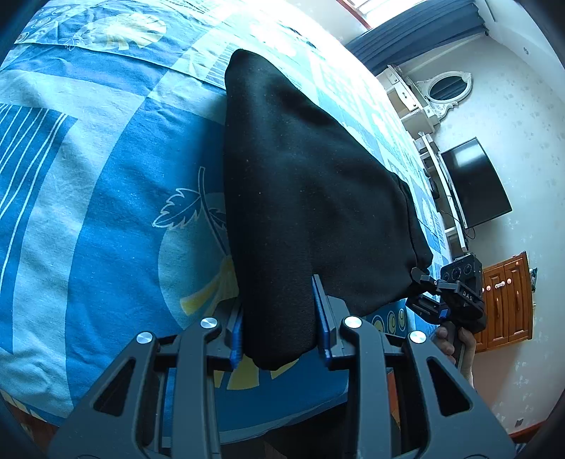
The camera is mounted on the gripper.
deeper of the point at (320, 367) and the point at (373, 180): The point at (373, 180)
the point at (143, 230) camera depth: 10.7 cm
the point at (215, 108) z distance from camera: 17.1 cm
